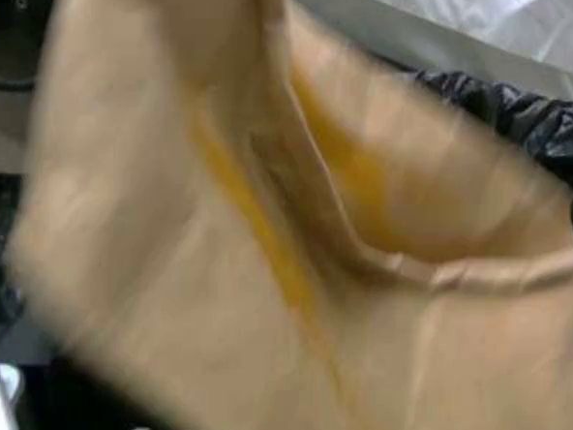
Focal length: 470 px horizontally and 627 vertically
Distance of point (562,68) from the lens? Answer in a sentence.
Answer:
The z-distance from the camera to point (562,68) is 15.7 in.
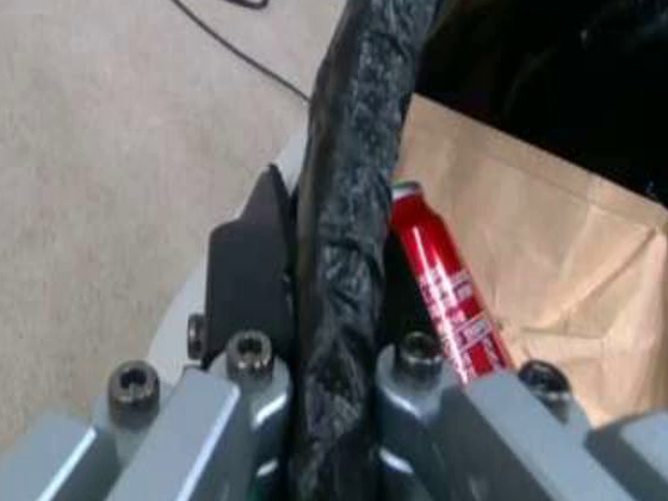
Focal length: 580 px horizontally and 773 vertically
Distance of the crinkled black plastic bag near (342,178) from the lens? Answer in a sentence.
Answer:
The z-distance from the camera to the crinkled black plastic bag near (342,178) is 3.9 in.
